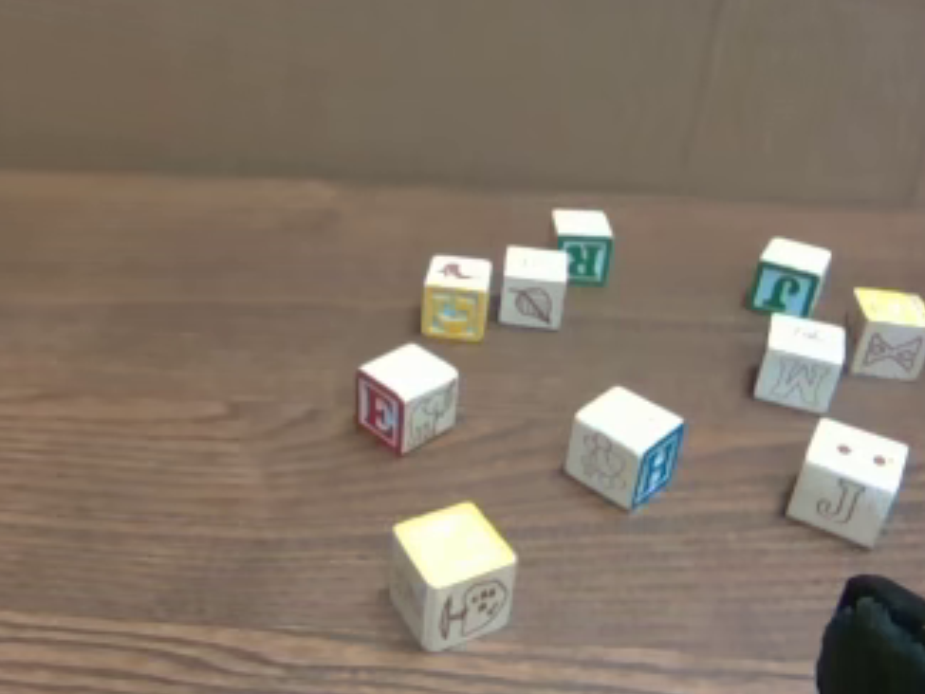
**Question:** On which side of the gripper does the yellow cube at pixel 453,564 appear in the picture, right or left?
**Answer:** right

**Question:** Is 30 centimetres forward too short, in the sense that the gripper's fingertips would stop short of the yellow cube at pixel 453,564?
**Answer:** no

